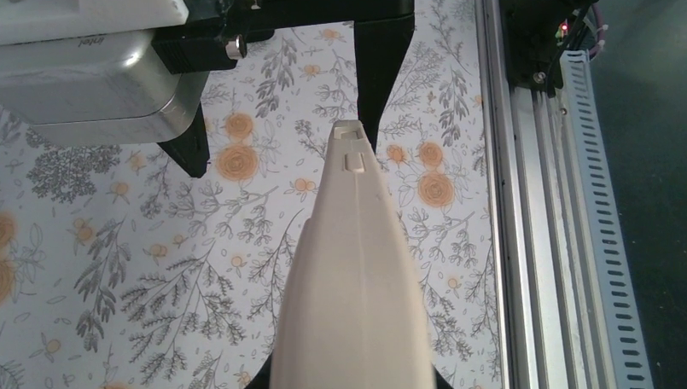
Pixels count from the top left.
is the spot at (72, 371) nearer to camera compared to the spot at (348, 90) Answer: yes
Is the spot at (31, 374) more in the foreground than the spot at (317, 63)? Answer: yes
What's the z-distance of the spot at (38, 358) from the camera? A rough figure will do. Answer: The depth of the spot at (38, 358) is 277 millimeters.
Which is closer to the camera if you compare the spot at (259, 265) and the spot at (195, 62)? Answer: Comparing the spot at (259, 265) with the spot at (195, 62), the nearer to the camera is the spot at (195, 62).
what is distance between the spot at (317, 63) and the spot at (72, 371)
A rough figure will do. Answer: The vector from the spot at (317, 63) to the spot at (72, 371) has a length of 360 millimeters.
